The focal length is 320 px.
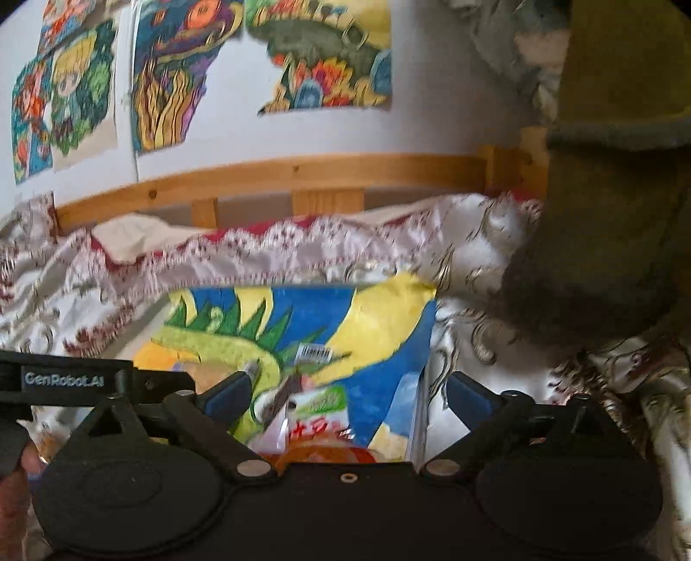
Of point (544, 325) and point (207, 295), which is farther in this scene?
point (207, 295)

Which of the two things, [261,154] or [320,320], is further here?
[261,154]

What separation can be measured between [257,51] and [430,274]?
19.99 inches

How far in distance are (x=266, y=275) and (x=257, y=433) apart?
257 millimetres

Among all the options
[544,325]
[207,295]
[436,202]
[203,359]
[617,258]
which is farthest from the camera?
[436,202]

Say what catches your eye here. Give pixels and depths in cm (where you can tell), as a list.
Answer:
- tray (388, 336): 29.4 cm
- orange-and-red snack bag (319, 431)
- dark olive cloth (613, 215): 11.9 cm

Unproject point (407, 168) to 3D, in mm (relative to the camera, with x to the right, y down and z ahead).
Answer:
(91, -206, 480)

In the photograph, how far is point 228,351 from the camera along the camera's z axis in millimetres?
325

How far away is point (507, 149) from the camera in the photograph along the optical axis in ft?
1.436

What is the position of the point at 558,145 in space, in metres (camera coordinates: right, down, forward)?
(0.110, -0.080, 0.129)

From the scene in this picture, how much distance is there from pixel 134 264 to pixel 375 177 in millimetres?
440

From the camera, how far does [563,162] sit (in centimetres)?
13.1

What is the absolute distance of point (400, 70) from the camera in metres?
0.455

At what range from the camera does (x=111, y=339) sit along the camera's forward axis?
1.226 ft

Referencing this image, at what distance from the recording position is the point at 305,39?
43.0 cm

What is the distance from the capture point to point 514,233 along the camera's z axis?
271 millimetres

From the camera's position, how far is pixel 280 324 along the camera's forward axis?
34.4 centimetres

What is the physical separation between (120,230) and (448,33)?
70.1 centimetres
